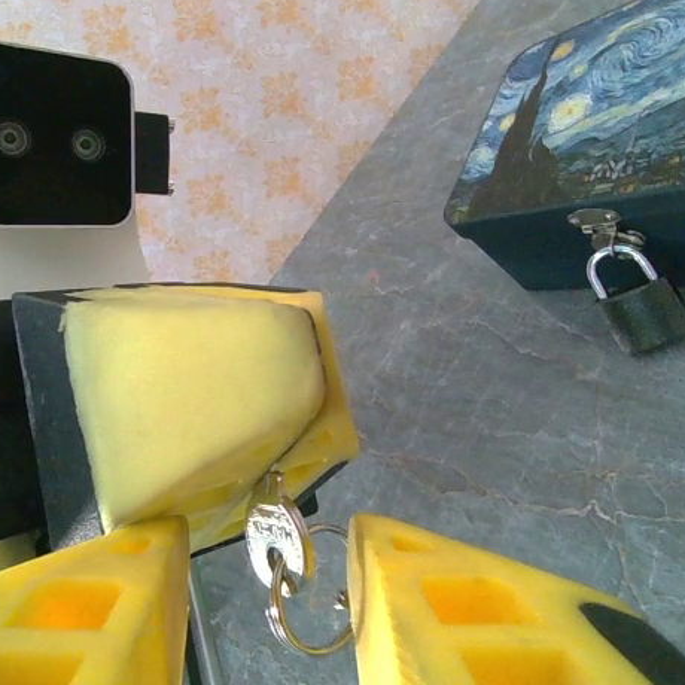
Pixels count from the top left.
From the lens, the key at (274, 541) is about four inches away.
